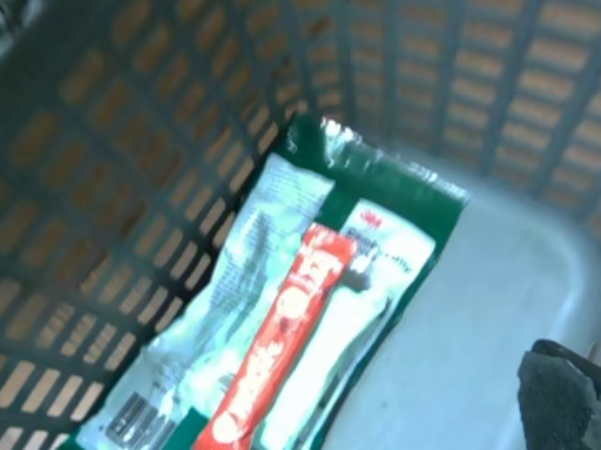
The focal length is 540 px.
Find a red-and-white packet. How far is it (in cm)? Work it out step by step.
Position in the image: (327, 249)
Opposite edges: (254, 340), (294, 360)
Size in pixels = sqrt((294 - 254)^2 + (360 - 340)^2) = 45 px
True size: about 2.6 cm
Depth = focal length * true size / size in pixels = 540 * 2.6 / 45 = 31.2 cm
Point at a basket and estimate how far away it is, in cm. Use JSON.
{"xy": [522, 24], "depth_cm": 24.6}
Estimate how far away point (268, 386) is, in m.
0.311
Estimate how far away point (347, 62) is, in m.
0.336
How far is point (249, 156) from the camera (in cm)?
37.5
